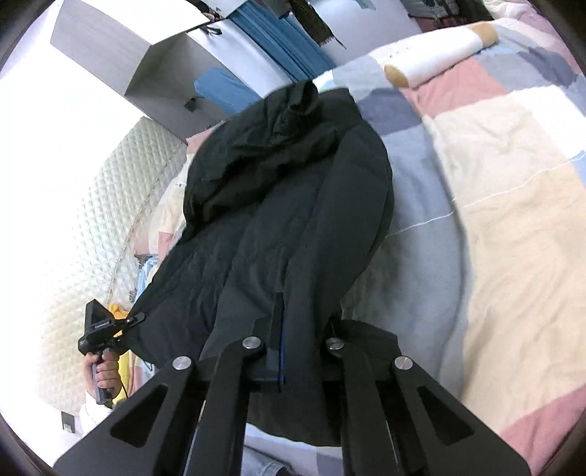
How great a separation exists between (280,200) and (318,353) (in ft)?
0.93

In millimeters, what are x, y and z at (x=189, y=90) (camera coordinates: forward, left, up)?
(1263, 735, 1102)

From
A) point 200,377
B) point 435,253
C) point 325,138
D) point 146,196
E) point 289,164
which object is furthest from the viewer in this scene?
point 146,196

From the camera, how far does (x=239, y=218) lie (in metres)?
0.43

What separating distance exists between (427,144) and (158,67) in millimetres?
1780

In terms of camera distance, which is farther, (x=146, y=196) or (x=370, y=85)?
(x=146, y=196)

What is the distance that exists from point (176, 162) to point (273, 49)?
1377mm

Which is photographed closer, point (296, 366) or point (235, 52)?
point (296, 366)

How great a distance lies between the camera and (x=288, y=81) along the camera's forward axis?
1.70 meters

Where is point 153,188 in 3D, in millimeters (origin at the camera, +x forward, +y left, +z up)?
(1070, 759, 290)

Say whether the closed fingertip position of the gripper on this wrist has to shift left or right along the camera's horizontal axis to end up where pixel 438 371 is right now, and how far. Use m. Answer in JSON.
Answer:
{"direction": "right", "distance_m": 0.128}

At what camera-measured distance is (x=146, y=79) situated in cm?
104.6

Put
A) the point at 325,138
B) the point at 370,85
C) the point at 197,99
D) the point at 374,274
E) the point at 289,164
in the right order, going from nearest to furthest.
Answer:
1. the point at 374,274
2. the point at 325,138
3. the point at 289,164
4. the point at 370,85
5. the point at 197,99

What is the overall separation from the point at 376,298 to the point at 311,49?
2.16 meters

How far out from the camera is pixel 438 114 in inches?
10.30

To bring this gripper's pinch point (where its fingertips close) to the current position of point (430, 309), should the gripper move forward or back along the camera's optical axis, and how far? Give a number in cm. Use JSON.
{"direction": "forward", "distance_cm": 4.6}

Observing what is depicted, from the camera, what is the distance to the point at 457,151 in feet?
0.71

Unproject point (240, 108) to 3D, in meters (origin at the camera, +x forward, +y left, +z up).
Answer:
(1.096, 0.275, 0.741)

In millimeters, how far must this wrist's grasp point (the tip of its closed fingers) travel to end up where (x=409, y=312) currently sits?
135

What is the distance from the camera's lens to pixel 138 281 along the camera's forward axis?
3.032 ft

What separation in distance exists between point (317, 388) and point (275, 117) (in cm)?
35.6

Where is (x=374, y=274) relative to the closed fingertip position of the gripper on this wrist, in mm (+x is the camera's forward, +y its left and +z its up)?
(105, -92, -1)

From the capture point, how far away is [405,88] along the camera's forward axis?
0.33 meters

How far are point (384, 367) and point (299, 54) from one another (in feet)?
7.32

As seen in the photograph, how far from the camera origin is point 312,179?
32.2cm

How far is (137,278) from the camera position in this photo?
3.041ft

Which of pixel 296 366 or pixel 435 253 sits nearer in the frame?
pixel 296 366
